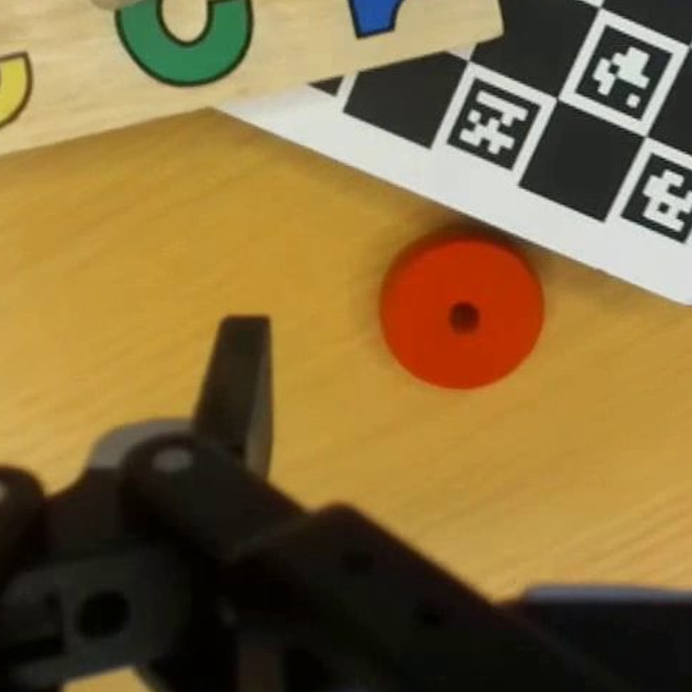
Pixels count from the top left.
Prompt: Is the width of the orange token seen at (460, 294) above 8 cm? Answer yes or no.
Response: No.

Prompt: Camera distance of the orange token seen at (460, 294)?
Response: About 236 mm.

